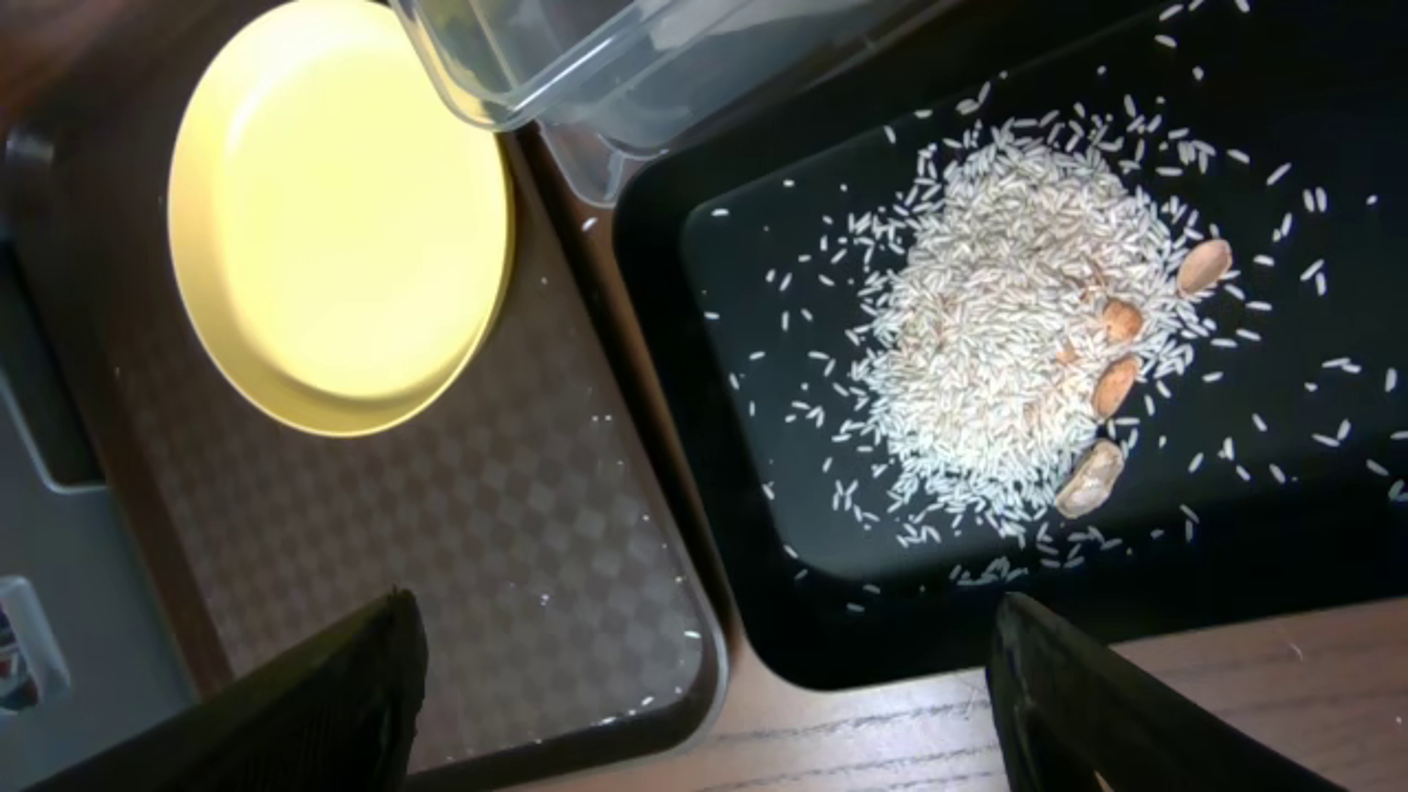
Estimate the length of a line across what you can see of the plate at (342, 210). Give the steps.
Real size ≈ 18.0 cm
Edge pixels: (207, 69), (456, 376)
Apparent size = √((456 − 207)² + (376 − 69)²) = 395 px
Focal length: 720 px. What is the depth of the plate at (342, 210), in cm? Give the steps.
Depth = focal length × real size ÷ apparent size = 720 × 18.0 ÷ 395 = 32.8 cm
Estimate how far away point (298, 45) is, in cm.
30.7
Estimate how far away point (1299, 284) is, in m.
0.21
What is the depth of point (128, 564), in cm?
38.0
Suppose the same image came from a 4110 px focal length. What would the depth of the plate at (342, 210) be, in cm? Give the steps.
Depth = focal length × real size ÷ apparent size = 4110 × 18.0 ÷ 395 = 187.3 cm
